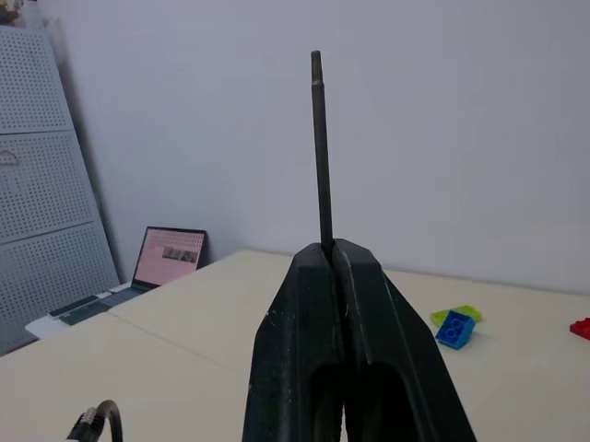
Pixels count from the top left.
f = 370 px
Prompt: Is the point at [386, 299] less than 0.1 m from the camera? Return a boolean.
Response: true

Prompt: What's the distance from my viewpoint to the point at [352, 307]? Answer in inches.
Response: about 2.7 in

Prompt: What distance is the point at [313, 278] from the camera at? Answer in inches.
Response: about 2.9 in

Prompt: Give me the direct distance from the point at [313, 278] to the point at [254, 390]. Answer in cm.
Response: about 2.4 cm

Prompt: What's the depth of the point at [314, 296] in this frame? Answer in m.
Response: about 0.069 m

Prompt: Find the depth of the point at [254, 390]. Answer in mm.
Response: about 59 mm

